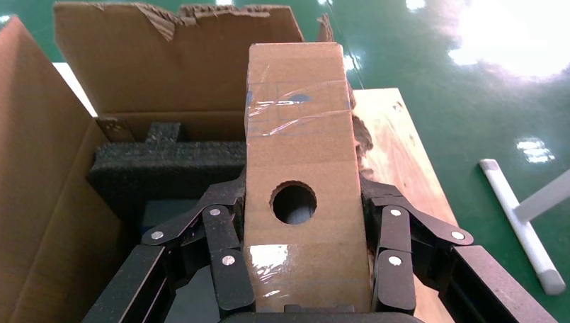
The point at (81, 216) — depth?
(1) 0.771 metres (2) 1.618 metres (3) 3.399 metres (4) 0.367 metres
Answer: 4
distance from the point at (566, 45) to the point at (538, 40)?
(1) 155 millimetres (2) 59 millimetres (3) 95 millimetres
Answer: 1
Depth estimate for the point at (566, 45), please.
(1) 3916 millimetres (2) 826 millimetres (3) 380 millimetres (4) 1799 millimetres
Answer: 4
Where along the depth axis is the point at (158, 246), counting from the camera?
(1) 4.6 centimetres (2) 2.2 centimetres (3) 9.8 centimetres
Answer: 3
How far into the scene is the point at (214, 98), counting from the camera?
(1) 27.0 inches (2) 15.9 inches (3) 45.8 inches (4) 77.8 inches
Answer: 2
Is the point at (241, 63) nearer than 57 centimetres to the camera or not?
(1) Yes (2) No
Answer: 1
